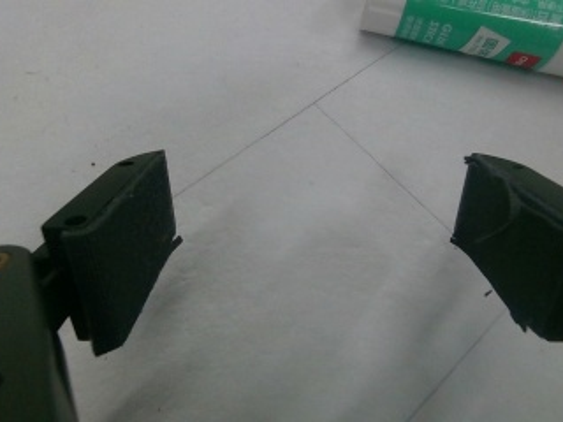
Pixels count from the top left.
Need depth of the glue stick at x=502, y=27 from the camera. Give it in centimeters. Approx. 13.2 centimeters.
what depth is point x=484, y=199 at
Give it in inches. Approx. 3.6 inches.
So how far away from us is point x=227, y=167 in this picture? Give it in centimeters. Approx. 12.8 centimeters.
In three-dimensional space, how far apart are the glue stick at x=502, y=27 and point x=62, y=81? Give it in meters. Approx. 0.159 meters.
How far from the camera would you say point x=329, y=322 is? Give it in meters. Approx. 0.109 meters.
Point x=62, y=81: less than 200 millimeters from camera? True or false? True.
